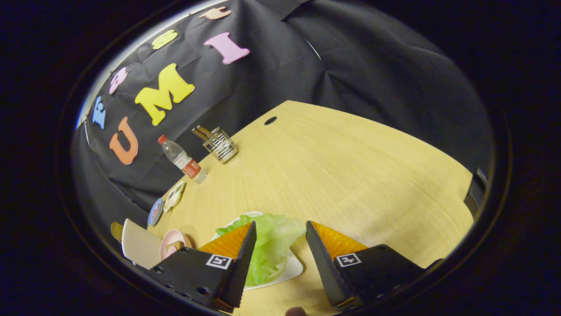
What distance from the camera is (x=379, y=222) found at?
115 millimetres

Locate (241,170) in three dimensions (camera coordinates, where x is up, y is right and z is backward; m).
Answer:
(-0.032, -0.111, -0.355)

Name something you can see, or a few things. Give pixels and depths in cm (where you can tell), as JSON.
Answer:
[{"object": "white tray", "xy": [294, 267]}, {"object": "leafy greens", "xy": [272, 245], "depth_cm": 13.0}]

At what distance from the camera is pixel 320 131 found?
31.7 centimetres

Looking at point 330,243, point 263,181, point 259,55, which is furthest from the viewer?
point 259,55

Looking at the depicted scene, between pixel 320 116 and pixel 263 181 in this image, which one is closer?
pixel 263 181

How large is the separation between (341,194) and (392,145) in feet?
0.42

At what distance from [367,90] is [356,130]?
521 millimetres

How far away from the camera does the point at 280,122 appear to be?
48.2 cm

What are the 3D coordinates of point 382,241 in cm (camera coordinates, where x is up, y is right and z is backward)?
(-9.9, 10.4, -9.5)

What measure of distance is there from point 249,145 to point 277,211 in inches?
12.28

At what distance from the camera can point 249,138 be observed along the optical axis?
514 mm

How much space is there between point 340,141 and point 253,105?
0.67m

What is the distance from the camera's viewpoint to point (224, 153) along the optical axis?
0.45m

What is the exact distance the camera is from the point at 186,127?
2.154 ft

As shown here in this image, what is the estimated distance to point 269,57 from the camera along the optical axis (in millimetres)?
614

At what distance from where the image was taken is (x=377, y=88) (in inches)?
18.46

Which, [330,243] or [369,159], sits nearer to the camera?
[330,243]
